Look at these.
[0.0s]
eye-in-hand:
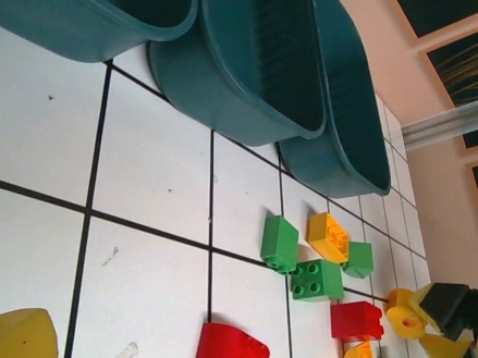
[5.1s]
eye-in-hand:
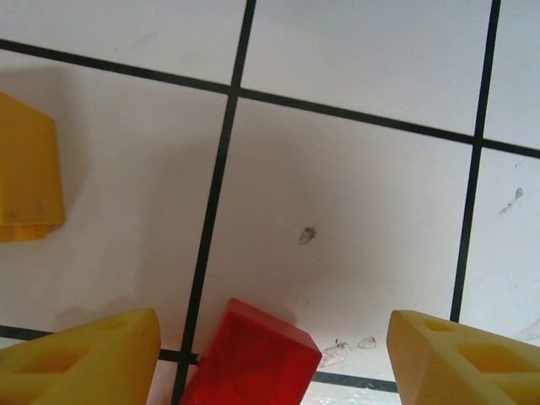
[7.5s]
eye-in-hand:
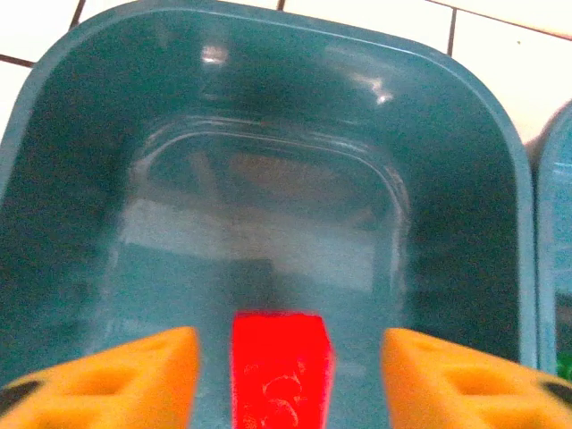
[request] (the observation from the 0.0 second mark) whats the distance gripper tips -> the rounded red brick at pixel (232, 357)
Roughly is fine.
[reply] 19 centimeters.
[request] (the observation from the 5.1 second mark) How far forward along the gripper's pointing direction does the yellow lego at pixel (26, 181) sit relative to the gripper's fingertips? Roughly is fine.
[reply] The yellow lego at pixel (26, 181) is 3 centimeters ahead.
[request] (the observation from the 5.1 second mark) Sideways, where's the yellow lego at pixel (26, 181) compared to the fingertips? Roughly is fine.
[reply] I'd say 8 centimeters left.
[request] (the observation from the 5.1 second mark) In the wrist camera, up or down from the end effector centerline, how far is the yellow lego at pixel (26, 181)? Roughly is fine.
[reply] Move 3 centimeters up.
